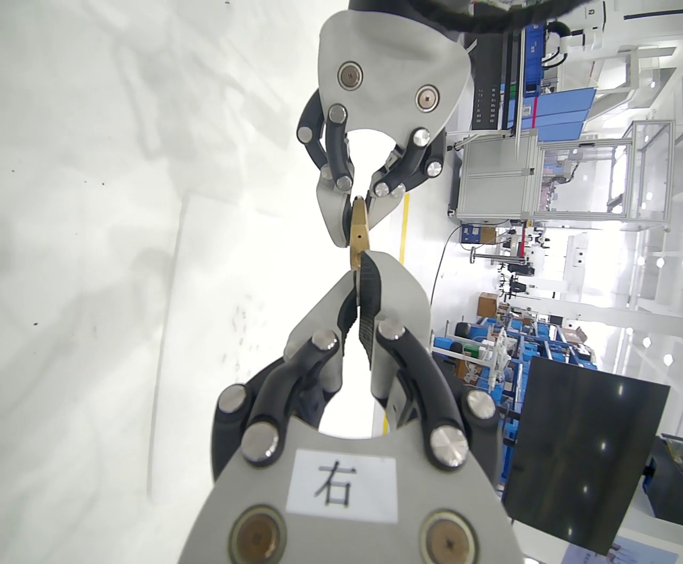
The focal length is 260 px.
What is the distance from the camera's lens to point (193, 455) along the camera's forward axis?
0.25 metres

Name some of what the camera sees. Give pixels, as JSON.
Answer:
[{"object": "lock", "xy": [359, 227]}]

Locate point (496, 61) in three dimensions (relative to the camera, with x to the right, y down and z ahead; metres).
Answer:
(1.588, -2.181, 2.505)

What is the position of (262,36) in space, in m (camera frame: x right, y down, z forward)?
(-0.089, -0.249, 0.254)

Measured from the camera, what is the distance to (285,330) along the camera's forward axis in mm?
333

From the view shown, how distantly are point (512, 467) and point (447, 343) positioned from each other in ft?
4.65

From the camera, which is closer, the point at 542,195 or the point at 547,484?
the point at 547,484

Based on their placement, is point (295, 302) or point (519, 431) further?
point (519, 431)

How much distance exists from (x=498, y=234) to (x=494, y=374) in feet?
6.98

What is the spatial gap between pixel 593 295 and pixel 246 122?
793.8 cm

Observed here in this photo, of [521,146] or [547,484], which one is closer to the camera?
[547,484]

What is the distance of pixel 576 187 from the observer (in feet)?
8.64

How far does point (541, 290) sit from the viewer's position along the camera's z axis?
6.17 meters

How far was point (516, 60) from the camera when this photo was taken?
2.39 meters

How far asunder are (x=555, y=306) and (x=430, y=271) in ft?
16.73

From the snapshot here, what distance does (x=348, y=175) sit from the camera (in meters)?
0.17

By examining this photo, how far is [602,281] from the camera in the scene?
17.773 feet

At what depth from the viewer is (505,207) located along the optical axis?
9.475ft
